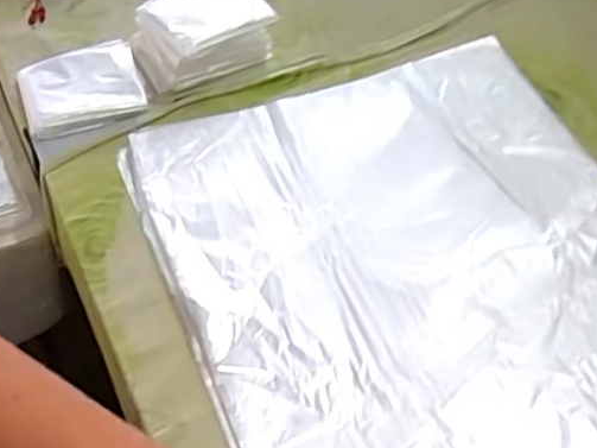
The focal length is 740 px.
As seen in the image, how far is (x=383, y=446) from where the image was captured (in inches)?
16.18

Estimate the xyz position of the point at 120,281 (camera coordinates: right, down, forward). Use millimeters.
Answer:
(-113, 36, 459)

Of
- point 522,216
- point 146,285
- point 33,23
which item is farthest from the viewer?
point 33,23

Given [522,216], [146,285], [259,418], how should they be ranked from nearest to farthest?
[259,418], [146,285], [522,216]

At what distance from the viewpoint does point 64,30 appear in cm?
58.3

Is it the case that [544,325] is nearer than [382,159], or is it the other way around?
[544,325]

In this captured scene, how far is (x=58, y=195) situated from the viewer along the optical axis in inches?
19.42

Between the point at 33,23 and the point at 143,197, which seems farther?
the point at 33,23

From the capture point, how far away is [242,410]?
1.355 feet

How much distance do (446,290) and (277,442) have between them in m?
0.144

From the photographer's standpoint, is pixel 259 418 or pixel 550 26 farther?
pixel 550 26

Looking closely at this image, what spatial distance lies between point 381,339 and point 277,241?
89 mm

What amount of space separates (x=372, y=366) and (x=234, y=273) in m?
0.099

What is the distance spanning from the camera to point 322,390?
1.399 ft

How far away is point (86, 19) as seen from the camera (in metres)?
0.598

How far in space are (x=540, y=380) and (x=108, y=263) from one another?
266mm

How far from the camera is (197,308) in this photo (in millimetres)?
443

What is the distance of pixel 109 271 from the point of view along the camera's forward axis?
46.2cm

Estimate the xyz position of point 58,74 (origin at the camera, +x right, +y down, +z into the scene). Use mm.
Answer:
(-178, -110, 530)

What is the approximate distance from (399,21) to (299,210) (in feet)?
0.698

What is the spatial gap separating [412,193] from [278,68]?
15.2 cm

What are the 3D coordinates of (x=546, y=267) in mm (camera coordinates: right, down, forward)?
(153, 27, 485)

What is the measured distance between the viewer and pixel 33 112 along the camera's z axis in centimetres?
51.6
